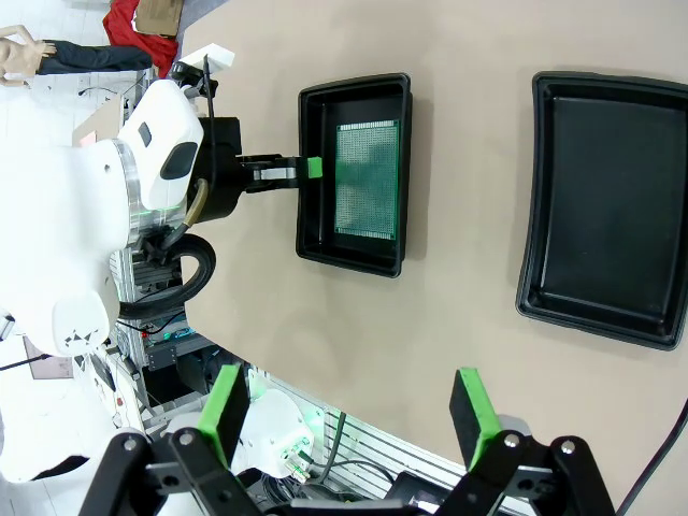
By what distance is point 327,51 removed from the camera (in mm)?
396

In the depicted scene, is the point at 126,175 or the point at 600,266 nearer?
the point at 126,175

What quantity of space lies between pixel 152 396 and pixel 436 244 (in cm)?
262.9

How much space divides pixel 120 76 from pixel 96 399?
2.60m

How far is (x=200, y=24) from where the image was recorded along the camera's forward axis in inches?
22.04

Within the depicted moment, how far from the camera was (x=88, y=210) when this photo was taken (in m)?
0.21

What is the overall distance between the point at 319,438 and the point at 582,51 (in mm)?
757

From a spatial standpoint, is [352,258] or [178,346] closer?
[352,258]

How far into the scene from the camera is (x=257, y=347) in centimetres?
57.7

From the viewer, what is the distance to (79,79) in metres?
2.29

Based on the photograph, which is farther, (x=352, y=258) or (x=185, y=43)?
(x=185, y=43)

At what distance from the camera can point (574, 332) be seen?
282 mm

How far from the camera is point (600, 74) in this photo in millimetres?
206

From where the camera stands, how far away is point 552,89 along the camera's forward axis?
242 mm

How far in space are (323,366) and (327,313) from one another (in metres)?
0.08

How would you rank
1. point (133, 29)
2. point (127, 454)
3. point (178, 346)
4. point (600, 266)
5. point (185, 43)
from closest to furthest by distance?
point (127, 454) → point (600, 266) → point (185, 43) → point (178, 346) → point (133, 29)

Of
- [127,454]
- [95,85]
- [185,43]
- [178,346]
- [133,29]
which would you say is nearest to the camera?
[127,454]

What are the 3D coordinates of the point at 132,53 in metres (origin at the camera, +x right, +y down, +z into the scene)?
(-1.554, -1.581, 2.214)

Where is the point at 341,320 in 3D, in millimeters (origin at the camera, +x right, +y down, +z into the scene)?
(-3, 63, 452)

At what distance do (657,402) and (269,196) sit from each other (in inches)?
19.59

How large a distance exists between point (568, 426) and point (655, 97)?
28.8cm

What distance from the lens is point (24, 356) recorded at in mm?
1837

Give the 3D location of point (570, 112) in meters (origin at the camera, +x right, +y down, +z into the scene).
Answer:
(0.180, -0.124, 0.251)
